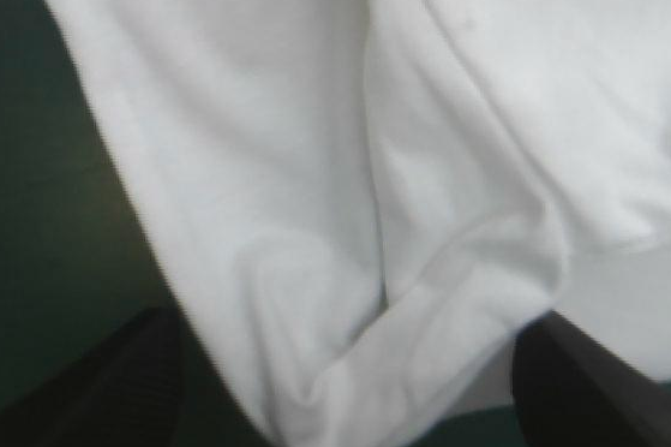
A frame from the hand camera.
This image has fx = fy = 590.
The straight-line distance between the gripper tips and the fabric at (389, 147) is 4.1 centimetres.
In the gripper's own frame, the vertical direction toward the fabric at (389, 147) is up.
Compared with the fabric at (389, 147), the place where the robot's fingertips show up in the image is lower.
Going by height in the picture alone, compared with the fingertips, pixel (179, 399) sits lower.
